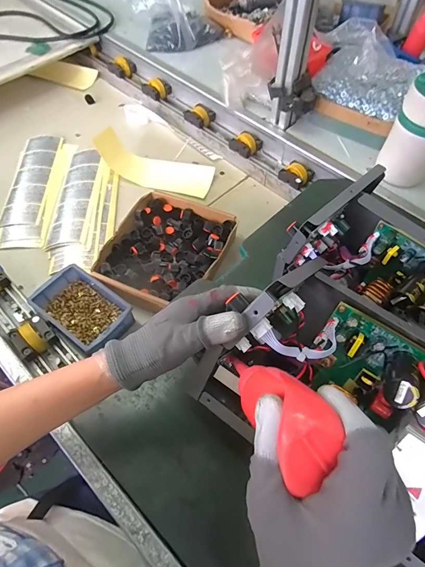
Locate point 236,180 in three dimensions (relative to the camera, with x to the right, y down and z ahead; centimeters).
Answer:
(5.4, -22.3, 75.7)

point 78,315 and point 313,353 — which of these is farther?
point 78,315

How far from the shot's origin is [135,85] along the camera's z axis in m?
0.925

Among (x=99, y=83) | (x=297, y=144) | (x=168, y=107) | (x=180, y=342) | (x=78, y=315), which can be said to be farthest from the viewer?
(x=99, y=83)

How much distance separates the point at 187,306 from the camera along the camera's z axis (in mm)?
314

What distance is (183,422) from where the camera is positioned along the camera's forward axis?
40.6cm

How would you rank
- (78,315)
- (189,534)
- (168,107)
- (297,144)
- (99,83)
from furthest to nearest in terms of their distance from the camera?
1. (99,83)
2. (168,107)
3. (297,144)
4. (78,315)
5. (189,534)

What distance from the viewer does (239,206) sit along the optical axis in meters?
0.729

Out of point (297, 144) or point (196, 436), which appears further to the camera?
point (297, 144)

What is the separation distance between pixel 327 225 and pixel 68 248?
0.473m

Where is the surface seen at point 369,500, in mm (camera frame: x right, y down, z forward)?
(72, 100, 148)

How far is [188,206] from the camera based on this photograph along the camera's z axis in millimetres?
656

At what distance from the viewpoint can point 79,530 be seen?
15.40 inches

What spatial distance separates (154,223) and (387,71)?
557mm

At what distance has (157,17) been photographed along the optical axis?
0.976 meters

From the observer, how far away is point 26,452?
1091 mm

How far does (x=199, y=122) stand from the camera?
80.7 cm

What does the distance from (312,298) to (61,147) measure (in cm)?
74.1

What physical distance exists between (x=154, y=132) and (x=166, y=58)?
0.222m

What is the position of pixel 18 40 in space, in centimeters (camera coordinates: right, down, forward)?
(-51.5, -64.4, 96.9)

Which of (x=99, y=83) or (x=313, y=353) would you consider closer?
(x=313, y=353)

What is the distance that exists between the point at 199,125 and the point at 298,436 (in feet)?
2.574

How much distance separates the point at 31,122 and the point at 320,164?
0.713 m
